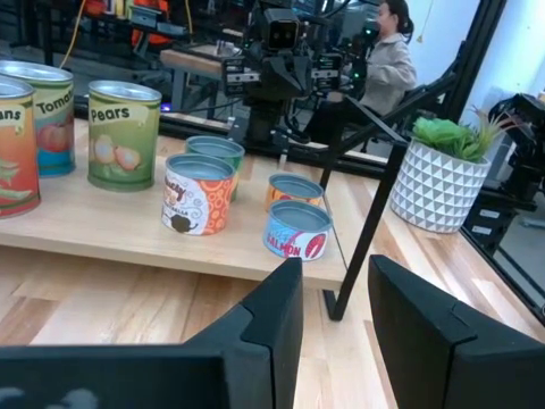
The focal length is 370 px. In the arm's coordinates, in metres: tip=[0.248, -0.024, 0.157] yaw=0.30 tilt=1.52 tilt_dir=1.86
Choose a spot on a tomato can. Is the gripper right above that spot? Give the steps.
Tomato can: at (49, 78)
Where the gripper would land: below the picture
Offset right in the picture ≈ -0.250 m
Offset up in the picture ≈ 0.268 m
Picture right, in the arm's axes = (cos(yaw), sin(yaw)) = (cos(0.30), sin(0.30)) = (0.955, 0.296)
Picture up, in the arm's axes = (-sin(yaw), cos(yaw)) = (-0.296, 0.955)
Move = offset right · picture right + offset up · picture up = -0.250 · (0.955, 0.296) + 0.268 · (-0.296, 0.955) = (-0.318, 0.182) m
New position = tip + move = (0.248, -0.024) + (-0.318, 0.182) = (-0.070, 0.158) m
Length of the move = √((-0.318)² + 0.182²) = 0.366 m
Lined up (within 0.02 m)? 0.366 ≥ 0.02, so no
